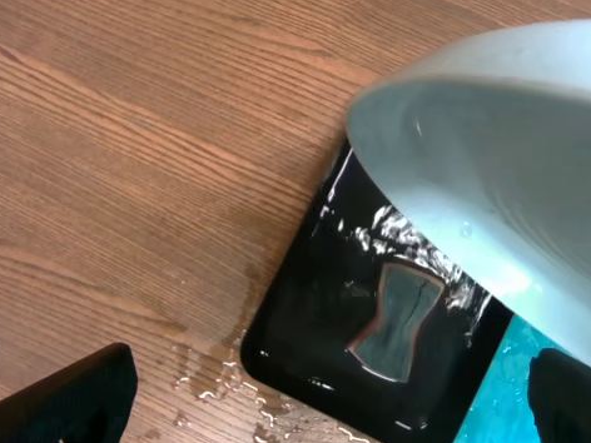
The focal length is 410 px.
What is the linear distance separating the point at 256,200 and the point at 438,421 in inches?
9.89

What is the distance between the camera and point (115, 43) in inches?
15.57

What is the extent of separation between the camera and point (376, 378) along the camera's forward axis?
0.353 meters

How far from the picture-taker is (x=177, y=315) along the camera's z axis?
0.380m

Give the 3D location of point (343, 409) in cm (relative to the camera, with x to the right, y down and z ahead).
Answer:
(4.3, 16.7, 35.5)

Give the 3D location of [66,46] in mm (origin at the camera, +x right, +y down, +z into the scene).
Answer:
(-214, -164, 402)

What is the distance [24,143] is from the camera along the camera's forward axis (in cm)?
40.4

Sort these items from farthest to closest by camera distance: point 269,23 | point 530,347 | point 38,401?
point 269,23 → point 530,347 → point 38,401

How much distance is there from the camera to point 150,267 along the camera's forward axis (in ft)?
1.261

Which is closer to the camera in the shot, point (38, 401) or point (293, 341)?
point (38, 401)

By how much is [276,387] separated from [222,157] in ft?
0.687

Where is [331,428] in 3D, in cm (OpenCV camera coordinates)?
(3.2, 18.5, 35.9)

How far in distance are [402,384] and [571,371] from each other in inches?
11.81

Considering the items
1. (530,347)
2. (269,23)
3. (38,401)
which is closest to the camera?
(38,401)

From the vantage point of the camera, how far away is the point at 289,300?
14.37 inches

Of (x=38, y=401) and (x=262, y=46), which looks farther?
(x=262, y=46)

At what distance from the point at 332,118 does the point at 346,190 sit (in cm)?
6.8

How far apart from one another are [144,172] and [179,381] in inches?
7.61

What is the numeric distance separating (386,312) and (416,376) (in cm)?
6.2

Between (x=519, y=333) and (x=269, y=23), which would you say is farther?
(x=269, y=23)

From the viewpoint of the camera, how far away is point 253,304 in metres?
0.371

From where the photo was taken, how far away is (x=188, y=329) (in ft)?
1.241

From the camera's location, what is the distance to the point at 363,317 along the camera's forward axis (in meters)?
0.356
